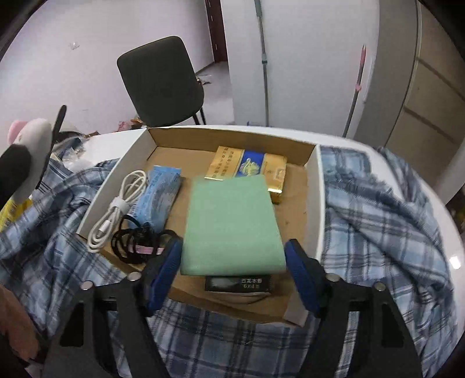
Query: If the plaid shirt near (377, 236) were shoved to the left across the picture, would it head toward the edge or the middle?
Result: the middle
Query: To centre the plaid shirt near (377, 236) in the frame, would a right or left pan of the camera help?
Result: right
